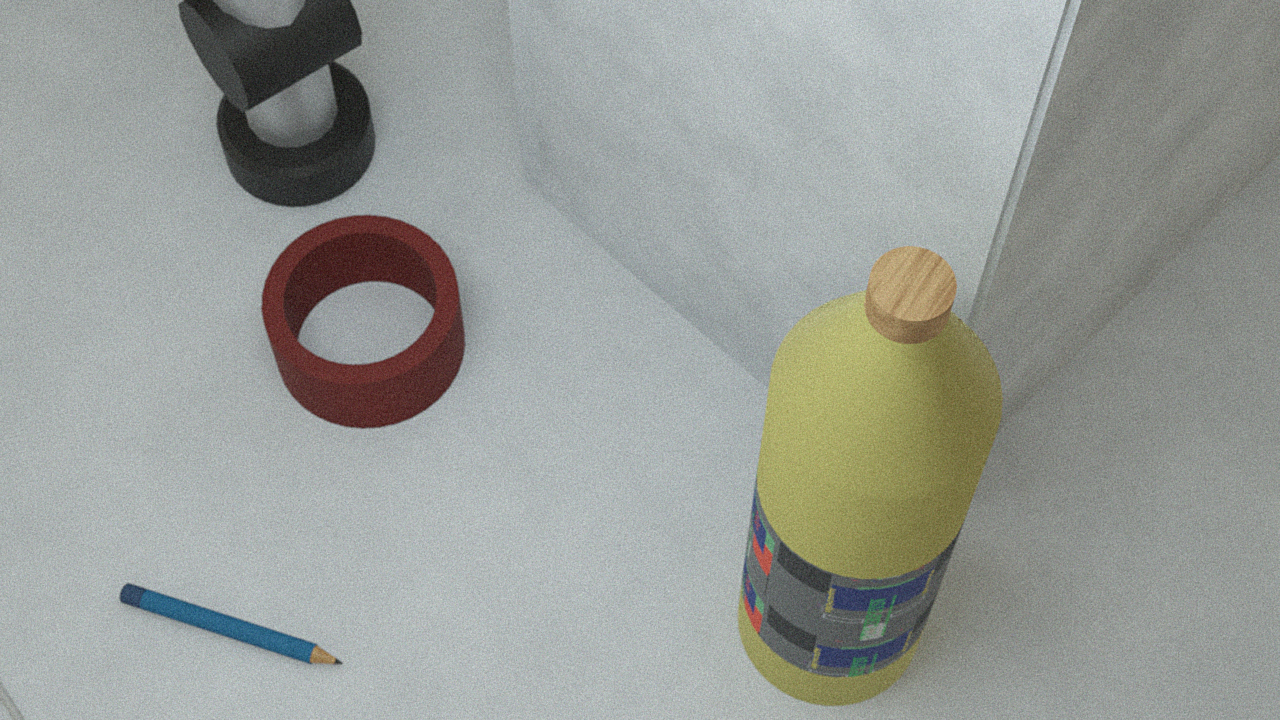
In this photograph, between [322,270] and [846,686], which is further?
[322,270]

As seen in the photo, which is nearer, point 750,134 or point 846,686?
point 750,134

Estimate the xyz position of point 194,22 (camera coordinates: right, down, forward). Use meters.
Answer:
(-0.218, -0.165, 0.957)

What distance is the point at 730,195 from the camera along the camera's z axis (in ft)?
2.920

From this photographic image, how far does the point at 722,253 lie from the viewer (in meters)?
0.936

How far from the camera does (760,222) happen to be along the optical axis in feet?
2.905

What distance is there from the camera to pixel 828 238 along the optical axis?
848 mm

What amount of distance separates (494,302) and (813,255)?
21.9 cm

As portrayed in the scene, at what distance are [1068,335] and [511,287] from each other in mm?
287

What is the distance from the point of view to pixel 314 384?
0.956 m

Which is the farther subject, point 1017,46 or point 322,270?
point 322,270

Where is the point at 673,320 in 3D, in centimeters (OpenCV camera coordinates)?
(1.7, -2.1, 102.0)

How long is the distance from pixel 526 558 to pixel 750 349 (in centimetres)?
15.4

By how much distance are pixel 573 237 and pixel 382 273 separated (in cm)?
10.4

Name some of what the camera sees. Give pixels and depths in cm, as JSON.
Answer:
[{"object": "bottle", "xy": [864, 481], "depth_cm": 71.3}]

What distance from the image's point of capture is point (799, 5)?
0.744 metres

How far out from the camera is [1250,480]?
978 mm

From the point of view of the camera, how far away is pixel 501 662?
928 millimetres
